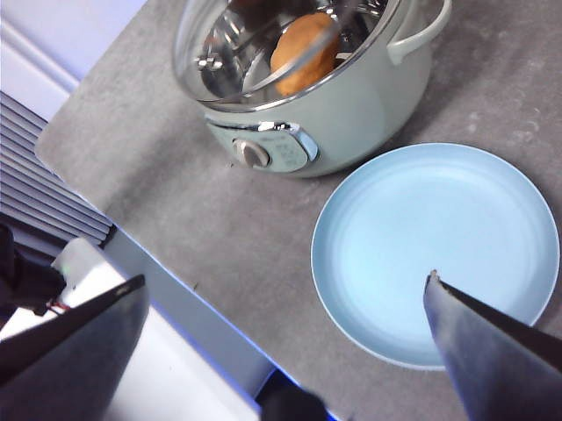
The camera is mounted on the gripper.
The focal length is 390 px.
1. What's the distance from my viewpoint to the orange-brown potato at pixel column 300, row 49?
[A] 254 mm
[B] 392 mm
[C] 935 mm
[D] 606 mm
[B]
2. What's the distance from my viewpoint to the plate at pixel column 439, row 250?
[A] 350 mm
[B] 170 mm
[A]
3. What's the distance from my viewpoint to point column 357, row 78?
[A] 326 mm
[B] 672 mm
[A]
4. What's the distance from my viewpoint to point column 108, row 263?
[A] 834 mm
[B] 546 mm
[B]
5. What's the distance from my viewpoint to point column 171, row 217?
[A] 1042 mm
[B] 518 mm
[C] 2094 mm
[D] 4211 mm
[B]
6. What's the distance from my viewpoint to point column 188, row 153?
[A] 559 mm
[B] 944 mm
[A]
